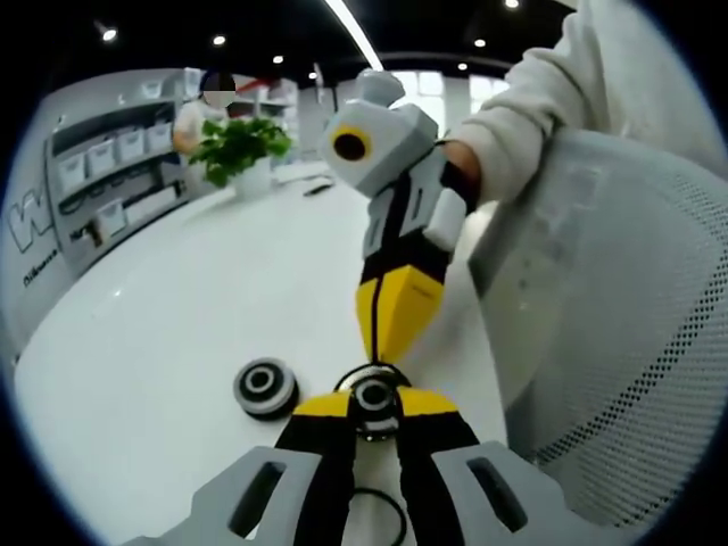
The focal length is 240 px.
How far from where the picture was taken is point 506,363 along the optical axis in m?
0.18

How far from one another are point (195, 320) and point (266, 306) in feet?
0.29

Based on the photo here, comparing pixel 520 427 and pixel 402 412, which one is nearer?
pixel 402 412

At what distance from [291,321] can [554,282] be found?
23.2cm

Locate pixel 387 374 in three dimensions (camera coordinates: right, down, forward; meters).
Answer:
(0.010, 0.056, 0.135)

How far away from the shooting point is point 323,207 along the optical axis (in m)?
0.50

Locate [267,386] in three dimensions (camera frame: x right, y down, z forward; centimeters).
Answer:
(-6.2, 6.4, 12.6)

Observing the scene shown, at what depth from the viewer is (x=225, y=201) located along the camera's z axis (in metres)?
0.75

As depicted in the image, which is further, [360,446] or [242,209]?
[242,209]

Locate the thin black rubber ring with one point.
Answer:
(344, 375)

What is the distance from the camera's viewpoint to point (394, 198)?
166mm

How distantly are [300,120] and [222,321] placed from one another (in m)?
5.58

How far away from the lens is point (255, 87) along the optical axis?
7.828 ft

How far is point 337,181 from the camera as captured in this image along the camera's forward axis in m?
0.77

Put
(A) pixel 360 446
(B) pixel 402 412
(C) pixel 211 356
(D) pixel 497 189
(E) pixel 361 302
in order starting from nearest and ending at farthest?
(B) pixel 402 412
(A) pixel 360 446
(E) pixel 361 302
(C) pixel 211 356
(D) pixel 497 189

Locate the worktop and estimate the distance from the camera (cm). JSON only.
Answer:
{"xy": [170, 341], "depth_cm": 17.9}

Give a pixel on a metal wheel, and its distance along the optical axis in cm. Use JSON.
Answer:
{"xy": [375, 395], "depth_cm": 12.5}

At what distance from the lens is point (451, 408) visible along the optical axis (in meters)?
0.08

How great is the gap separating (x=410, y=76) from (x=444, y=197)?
568.4 centimetres

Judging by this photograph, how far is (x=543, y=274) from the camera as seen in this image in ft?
0.59
